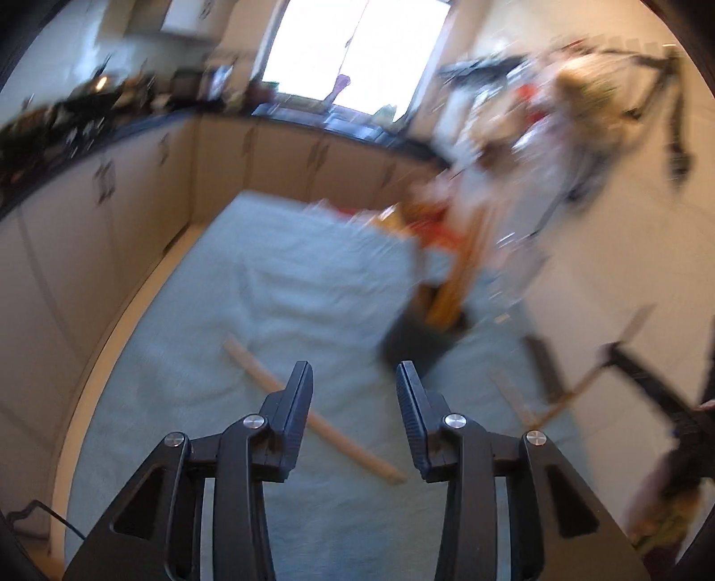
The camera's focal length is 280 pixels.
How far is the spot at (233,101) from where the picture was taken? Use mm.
1312
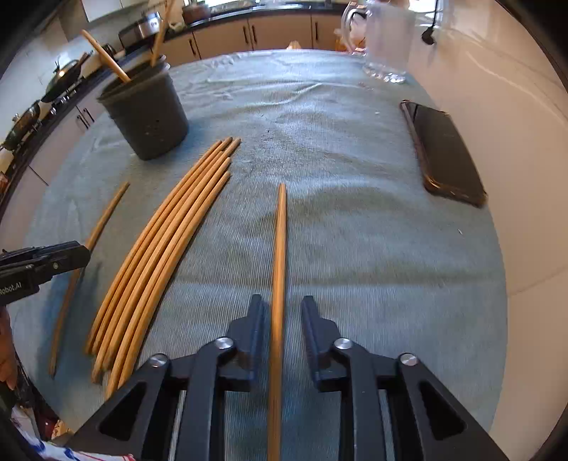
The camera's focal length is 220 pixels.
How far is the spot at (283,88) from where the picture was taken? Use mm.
239
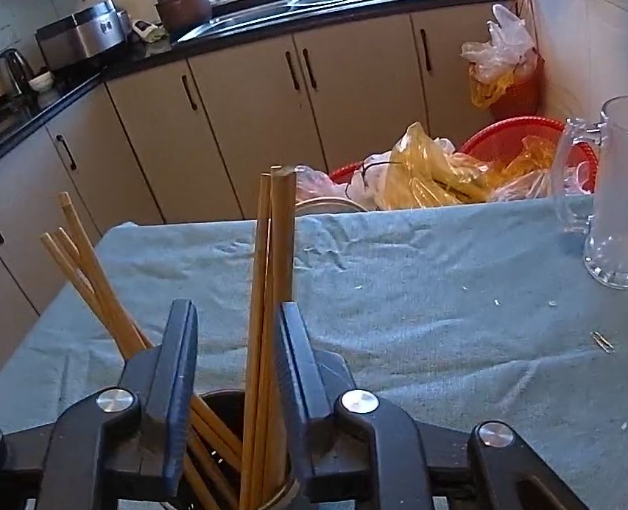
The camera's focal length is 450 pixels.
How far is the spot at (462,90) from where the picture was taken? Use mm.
1273
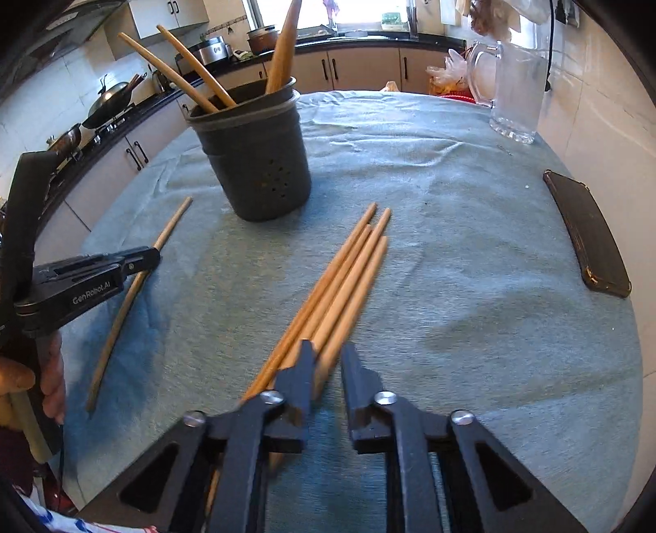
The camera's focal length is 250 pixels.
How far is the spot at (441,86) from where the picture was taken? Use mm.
742
